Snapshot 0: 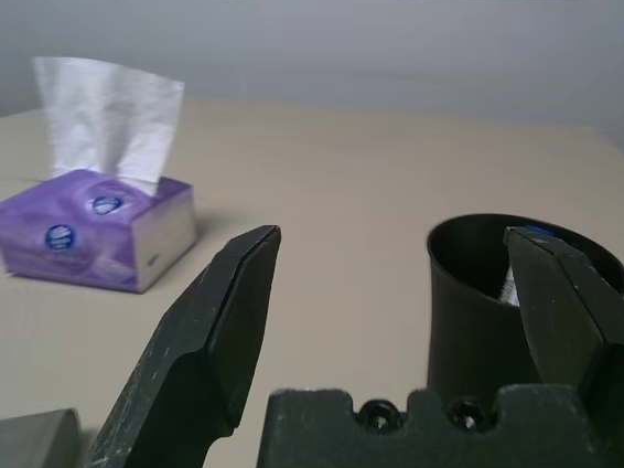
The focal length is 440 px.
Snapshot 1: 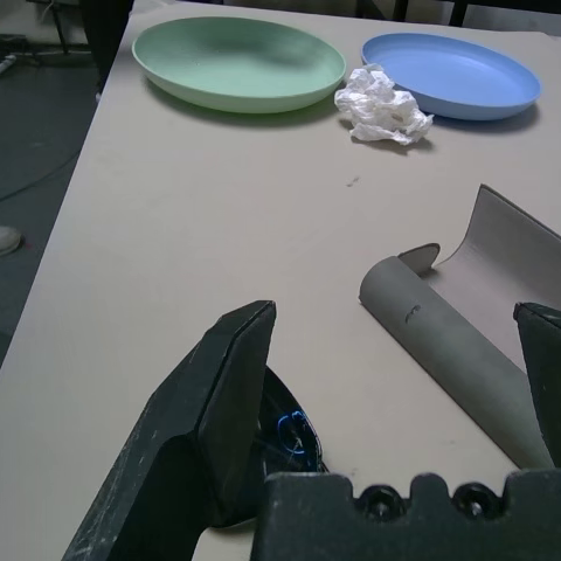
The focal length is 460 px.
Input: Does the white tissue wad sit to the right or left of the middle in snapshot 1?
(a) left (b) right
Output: b
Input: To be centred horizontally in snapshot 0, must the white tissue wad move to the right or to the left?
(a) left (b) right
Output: b
